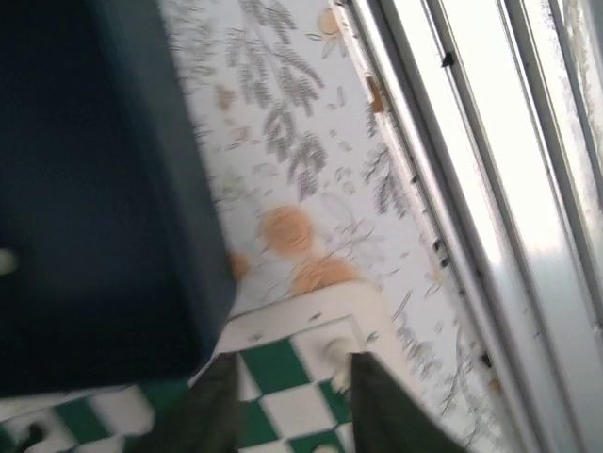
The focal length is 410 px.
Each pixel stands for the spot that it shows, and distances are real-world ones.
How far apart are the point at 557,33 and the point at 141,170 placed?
0.203 meters

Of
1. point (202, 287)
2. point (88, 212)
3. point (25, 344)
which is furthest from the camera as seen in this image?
point (25, 344)

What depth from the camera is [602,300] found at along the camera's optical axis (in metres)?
0.217

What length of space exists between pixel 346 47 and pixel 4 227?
213 mm

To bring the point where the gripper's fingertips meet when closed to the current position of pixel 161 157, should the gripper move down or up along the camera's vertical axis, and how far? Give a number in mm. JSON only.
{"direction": "up", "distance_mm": 61}

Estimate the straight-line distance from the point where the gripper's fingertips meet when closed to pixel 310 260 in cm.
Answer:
12.9

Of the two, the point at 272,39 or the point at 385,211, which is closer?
the point at 272,39

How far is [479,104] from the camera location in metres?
0.189

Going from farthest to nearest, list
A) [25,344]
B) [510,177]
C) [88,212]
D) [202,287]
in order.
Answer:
[25,344], [88,212], [510,177], [202,287]

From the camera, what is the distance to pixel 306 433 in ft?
0.870

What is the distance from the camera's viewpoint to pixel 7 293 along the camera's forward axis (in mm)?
241

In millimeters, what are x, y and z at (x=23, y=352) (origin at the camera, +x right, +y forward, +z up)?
(-171, 242, -77)

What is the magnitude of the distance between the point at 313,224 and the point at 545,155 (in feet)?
0.379

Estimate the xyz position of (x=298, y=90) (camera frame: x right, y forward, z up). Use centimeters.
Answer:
(-0.2, 19.4, 6.5)

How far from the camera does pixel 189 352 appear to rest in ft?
0.705

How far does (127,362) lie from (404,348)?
15.8cm

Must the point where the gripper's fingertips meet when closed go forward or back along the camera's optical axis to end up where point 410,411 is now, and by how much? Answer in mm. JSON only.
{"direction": "back", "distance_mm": 29}

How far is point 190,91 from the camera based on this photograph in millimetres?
197

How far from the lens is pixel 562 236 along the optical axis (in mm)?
207

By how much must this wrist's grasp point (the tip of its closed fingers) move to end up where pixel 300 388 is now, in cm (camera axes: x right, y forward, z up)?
(0.1, 15.7, -6.6)

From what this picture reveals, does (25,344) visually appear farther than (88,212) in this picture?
Yes

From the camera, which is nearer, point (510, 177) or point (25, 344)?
point (510, 177)

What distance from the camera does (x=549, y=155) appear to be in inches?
7.68

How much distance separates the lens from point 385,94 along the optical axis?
193 mm

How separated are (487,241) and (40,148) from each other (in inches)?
9.42

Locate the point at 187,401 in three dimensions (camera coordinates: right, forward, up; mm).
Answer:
(-19, 67, -29)

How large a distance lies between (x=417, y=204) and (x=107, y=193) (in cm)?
16.4
